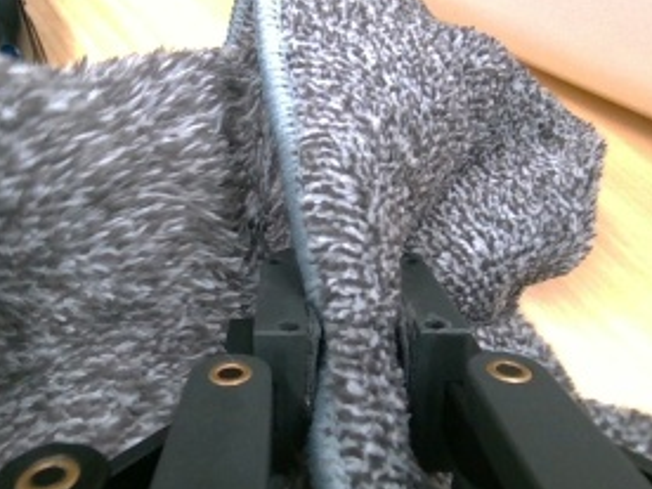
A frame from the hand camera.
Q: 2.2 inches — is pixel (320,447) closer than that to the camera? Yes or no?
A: No.
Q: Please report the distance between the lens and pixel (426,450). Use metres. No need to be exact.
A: 0.08 metres.
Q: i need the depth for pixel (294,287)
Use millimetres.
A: 86 millimetres or so.
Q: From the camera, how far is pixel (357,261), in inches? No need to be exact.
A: Estimated at 3 inches.
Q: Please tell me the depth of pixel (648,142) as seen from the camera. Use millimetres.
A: About 174 millimetres.
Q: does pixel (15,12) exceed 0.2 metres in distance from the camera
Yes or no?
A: No.
